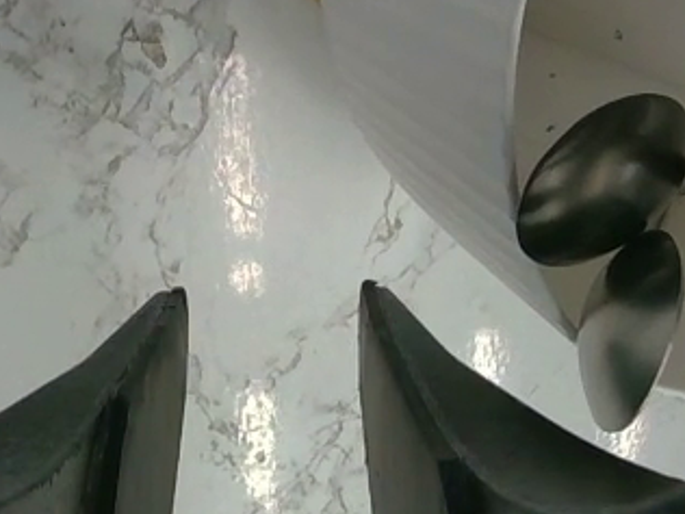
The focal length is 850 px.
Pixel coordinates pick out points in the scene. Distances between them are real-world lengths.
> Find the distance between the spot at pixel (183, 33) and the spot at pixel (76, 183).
That's roughly 4.3 cm.
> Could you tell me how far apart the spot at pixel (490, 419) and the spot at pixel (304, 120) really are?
It comes to 13.4 cm.
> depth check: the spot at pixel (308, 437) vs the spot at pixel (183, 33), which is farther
The more distant is the spot at pixel (308, 437).
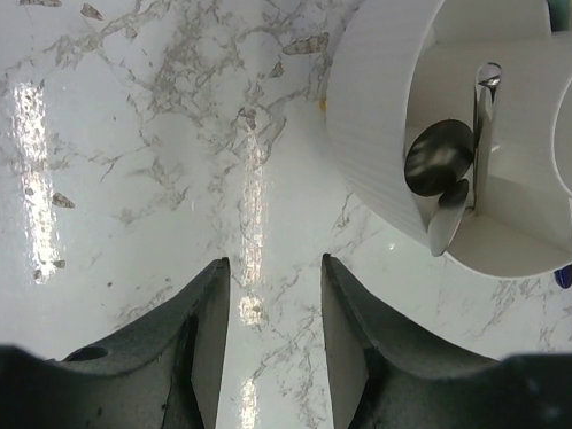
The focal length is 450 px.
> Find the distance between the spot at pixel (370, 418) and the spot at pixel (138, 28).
That's roughly 20.0 cm.
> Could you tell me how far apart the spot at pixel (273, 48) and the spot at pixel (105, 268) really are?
It comes to 14.6 cm.
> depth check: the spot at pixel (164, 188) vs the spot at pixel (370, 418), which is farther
The more distant is the spot at pixel (164, 188).
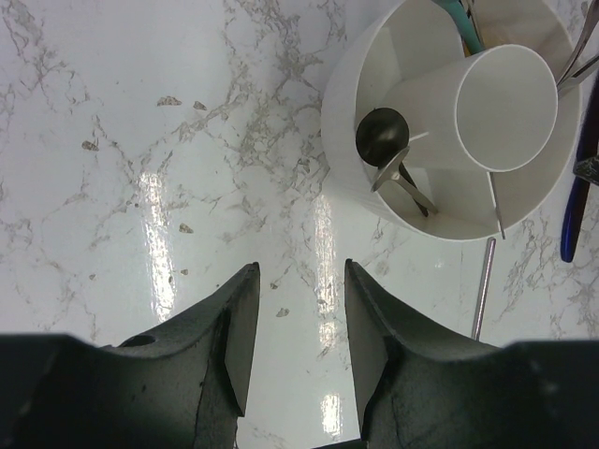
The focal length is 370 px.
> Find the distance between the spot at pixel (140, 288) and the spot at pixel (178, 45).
That's roughly 17.8 cm.
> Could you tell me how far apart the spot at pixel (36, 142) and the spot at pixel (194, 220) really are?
It comes to 11.4 cm.
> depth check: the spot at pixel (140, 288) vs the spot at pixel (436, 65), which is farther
The more distant is the spot at pixel (140, 288).
